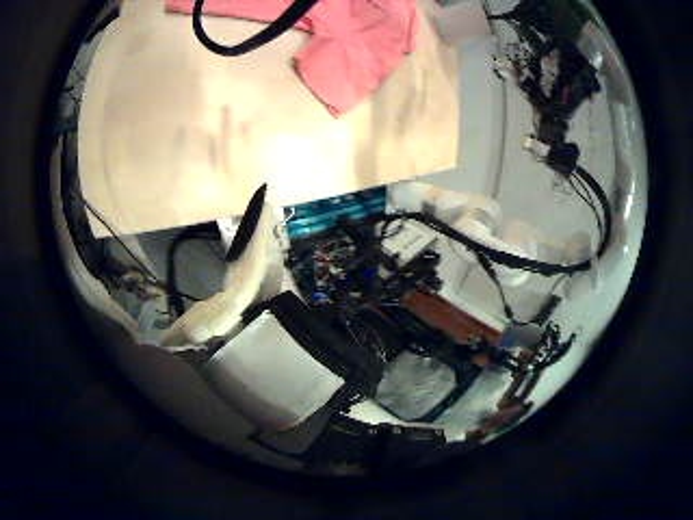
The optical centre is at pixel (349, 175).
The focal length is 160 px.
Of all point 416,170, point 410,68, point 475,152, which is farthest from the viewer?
point 475,152

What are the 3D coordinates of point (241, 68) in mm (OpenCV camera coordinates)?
(-176, -176, 205)

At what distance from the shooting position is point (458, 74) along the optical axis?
1.884 feet

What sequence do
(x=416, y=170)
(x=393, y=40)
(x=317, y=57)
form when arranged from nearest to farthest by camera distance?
1. (x=317, y=57)
2. (x=393, y=40)
3. (x=416, y=170)

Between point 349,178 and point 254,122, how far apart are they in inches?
8.87

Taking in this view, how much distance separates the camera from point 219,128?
211mm

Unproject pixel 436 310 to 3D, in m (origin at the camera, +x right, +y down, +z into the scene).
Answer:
(0.718, 1.114, 0.987)

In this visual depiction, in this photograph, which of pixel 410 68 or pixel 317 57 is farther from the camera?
pixel 410 68

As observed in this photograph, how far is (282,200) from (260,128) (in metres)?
0.135

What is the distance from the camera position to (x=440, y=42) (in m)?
0.473

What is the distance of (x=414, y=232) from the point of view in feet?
4.262

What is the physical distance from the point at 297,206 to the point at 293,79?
26.8 centimetres

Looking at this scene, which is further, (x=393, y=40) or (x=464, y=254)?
(x=393, y=40)

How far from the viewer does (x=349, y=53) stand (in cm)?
29.5

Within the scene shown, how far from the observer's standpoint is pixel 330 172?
339 mm

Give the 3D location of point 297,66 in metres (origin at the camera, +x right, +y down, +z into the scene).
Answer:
(-0.087, -0.186, 0.239)

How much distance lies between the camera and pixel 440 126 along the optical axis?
545 mm

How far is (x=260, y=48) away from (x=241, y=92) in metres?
0.085

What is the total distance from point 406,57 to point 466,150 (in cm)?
91.4

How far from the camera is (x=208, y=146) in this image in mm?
207

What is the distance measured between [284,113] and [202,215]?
0.756 feet

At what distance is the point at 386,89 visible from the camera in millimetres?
375

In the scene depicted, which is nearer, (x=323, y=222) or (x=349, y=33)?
(x=349, y=33)
